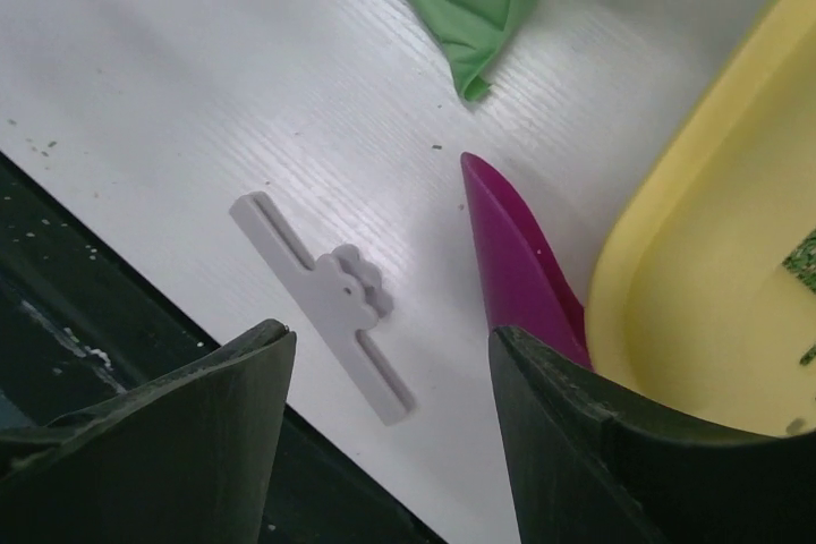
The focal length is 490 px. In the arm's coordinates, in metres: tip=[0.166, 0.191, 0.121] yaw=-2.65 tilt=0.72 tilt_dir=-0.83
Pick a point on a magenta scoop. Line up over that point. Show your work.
Magenta scoop: pixel (515, 272)
Going straight down, the gripper lands at: (437, 267)
Gap right in the image ≈ 0.038 m
Gap up in the image ≈ 0.010 m
Image right, in the arm's axes = (cos(yaw), sin(yaw)) = (cos(-2.65), sin(-2.65)) = (-0.882, -0.472)
Image up, in the arm's axes = (-sin(yaw), cos(yaw)) = (0.472, -0.882)
Move = gap right × image right + gap up × image up = 0.038 × (-0.882, -0.472) + 0.010 × (0.472, -0.882) = (-0.029, -0.027) m
New position = tip + move = (0.166, 0.191) + (-0.029, -0.027) = (0.137, 0.164) m
Distance to move = √((-0.029)² + (-0.027)²) = 0.040 m
Lined up already (within 0.02 m)? 0.040 ≥ 0.02, so no
